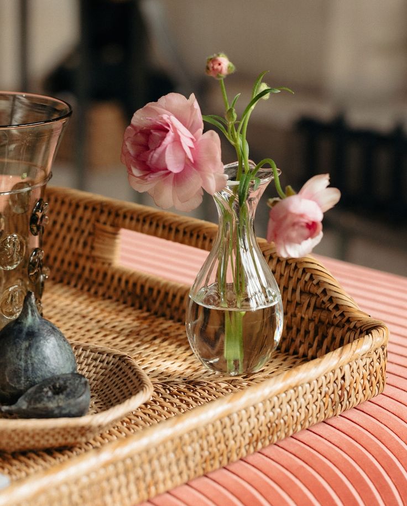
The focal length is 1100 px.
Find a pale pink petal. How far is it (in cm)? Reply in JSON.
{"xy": [209, 162], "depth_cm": 66.9}
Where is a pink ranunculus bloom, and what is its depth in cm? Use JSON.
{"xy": [172, 152], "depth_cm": 66.4}
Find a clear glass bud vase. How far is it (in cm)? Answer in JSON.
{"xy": [235, 289], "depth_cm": 73.2}
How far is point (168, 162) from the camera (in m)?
0.663
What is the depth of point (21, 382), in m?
0.653
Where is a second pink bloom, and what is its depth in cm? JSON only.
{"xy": [301, 217], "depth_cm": 65.1}
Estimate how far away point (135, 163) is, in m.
0.680
